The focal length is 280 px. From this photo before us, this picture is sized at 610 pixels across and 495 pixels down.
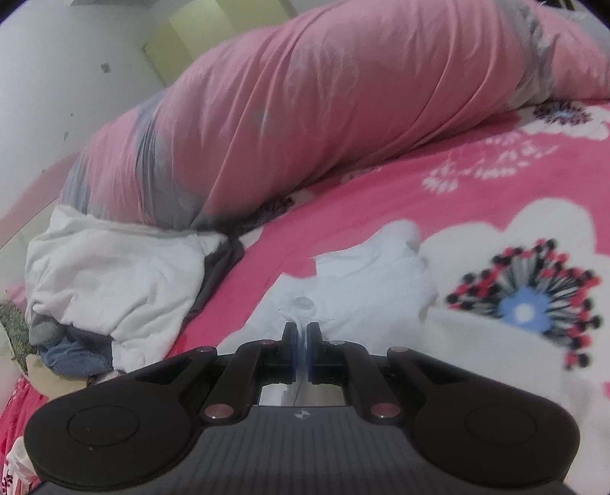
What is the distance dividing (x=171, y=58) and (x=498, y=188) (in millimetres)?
2087

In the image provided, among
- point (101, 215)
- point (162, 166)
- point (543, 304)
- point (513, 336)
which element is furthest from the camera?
point (101, 215)

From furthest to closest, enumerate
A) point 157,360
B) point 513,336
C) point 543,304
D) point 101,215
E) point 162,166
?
1. point 101,215
2. point 162,166
3. point 157,360
4. point 543,304
5. point 513,336

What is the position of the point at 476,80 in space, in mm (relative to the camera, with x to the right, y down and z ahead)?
(231, -241, 271)

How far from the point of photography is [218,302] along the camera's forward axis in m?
0.352

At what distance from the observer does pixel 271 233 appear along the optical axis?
417 mm

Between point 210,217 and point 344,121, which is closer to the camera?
point 344,121

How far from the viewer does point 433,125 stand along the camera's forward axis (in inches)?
13.18

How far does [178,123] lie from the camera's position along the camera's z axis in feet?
1.131

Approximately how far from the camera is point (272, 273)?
33.5cm

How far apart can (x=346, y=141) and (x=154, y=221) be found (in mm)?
350

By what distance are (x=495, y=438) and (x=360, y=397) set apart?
3.6 cm

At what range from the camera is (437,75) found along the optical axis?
0.276 meters

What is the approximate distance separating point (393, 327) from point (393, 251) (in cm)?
6.3

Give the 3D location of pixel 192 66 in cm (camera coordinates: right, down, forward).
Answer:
(-17.1, -30.3, 34.3)

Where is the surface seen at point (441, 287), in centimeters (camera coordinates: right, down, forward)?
(10.4, 2.0, 19.7)

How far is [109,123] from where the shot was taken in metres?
0.428

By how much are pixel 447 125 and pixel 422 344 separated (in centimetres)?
33.1

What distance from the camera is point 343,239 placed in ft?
1.012

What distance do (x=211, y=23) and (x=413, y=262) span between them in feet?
6.429

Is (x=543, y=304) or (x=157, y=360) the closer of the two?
(x=543, y=304)

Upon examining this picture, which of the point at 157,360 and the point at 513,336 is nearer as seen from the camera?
the point at 513,336

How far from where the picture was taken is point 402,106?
0.313m
